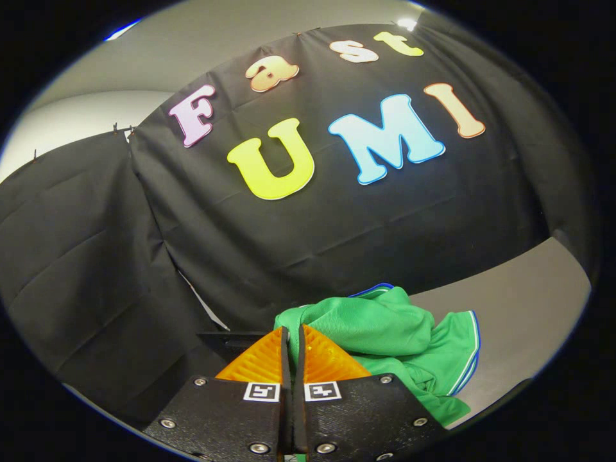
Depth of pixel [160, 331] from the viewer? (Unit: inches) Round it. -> 24 in, roughly.
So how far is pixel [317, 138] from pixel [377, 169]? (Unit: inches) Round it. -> That's roughly 10 in.
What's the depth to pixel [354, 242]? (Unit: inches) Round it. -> 31 in from the camera.
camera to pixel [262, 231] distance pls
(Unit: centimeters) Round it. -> About 82 cm from the camera.
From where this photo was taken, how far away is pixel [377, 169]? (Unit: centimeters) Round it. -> The camera is 72 cm from pixel [377, 169].
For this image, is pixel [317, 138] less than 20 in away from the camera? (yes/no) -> No.
